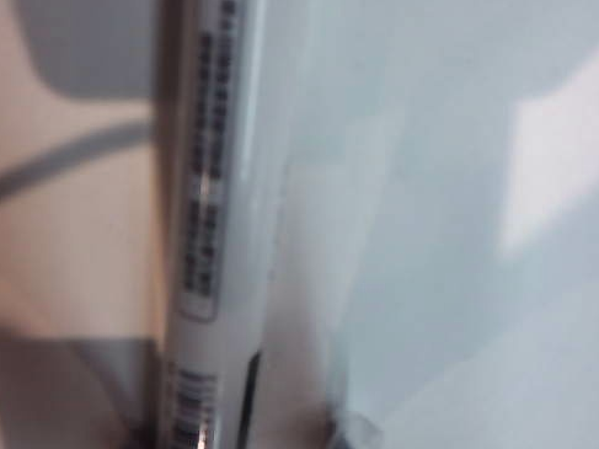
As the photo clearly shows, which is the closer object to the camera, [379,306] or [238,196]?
[238,196]

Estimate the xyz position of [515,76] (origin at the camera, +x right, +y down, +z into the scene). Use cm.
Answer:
(3.1, -2.1, 7.9)

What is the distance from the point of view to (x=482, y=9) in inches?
2.98

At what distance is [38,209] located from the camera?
85 mm

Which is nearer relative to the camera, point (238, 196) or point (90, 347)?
point (238, 196)

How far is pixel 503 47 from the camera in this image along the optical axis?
78 millimetres

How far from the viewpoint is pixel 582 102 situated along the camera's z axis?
0.266ft

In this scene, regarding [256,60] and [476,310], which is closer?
[256,60]

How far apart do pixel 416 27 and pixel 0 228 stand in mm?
69

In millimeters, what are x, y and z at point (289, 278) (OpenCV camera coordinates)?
(-2, 9, 91)

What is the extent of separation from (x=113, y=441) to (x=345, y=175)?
65 mm

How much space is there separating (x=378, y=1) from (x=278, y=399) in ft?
0.222

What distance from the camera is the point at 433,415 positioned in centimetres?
10.3

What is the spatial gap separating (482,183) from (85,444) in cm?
8.3

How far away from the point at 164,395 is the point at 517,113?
0.068 meters

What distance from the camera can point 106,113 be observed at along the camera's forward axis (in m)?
0.080

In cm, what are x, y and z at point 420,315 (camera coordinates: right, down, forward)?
(2.0, 1.5, 9.4)

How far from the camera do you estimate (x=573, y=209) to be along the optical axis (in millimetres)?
88

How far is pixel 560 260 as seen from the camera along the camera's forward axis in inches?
3.58

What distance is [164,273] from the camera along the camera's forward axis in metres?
0.090

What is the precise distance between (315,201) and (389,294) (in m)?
0.021
